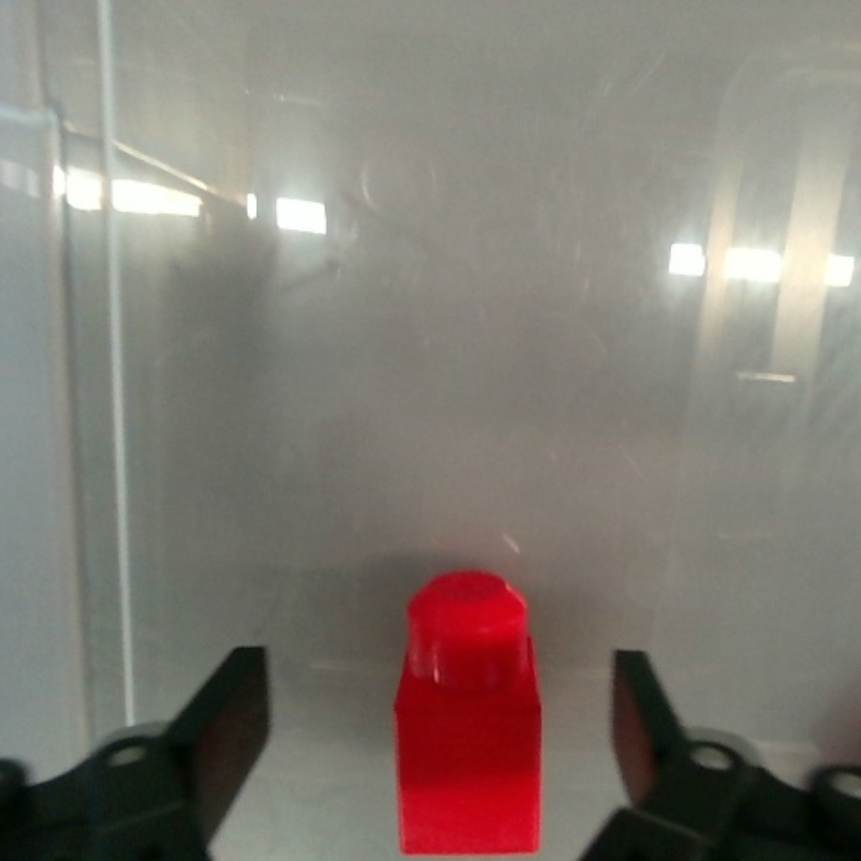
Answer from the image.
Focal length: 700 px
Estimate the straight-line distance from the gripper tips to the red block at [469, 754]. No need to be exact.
Looks like 1 in.
